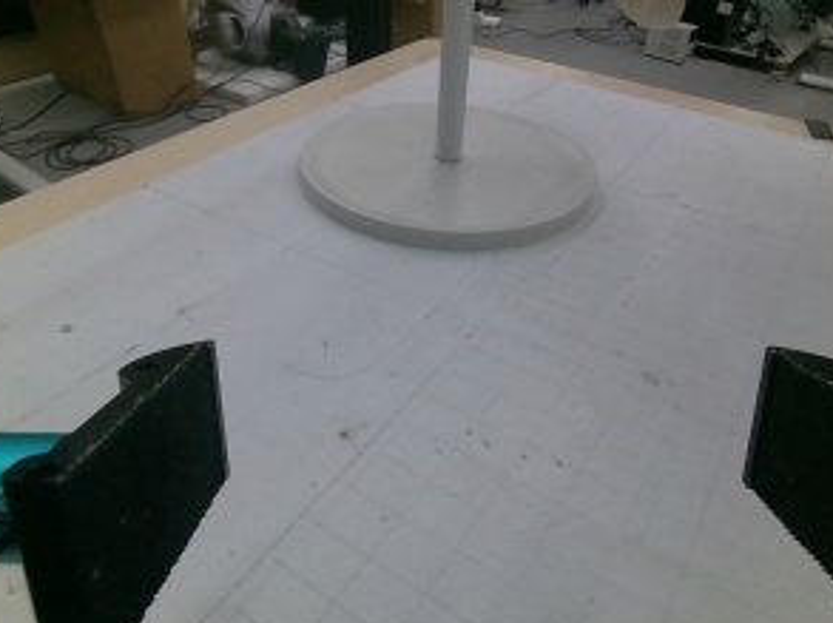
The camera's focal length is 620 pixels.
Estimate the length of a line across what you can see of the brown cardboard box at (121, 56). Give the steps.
Physical size ≈ 48.5 cm
Edge pixels: (49, 56), (189, 56)
Size in the image = 189 - 49 = 140 px
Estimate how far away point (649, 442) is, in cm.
26.6
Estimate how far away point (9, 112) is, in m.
1.988
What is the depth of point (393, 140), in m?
0.458
